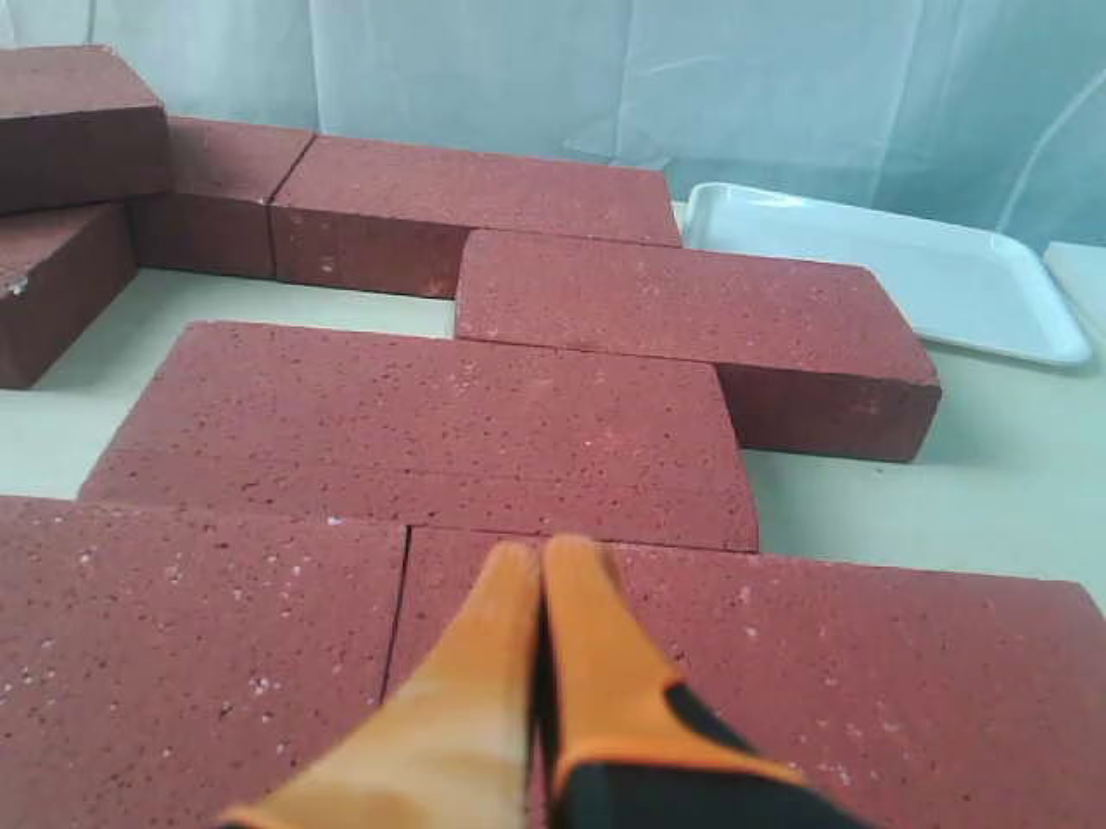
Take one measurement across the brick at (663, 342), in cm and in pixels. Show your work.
Actual size ≈ 23.0 cm
Edges: (457, 323), (933, 369)
Size in pixels = √((933 - 457)² + (369 - 323)²) = 478 px
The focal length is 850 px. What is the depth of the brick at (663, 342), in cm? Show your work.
Depth = focal length · actual size / size in pixels = 850 · 23.0 / 478 = 40.9 cm
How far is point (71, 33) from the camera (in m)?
0.655
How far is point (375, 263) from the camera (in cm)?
49.9
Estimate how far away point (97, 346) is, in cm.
43.7
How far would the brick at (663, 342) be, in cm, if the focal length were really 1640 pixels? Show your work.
Depth = focal length · actual size / size in pixels = 1640 · 23.0 / 478 = 78.9 cm
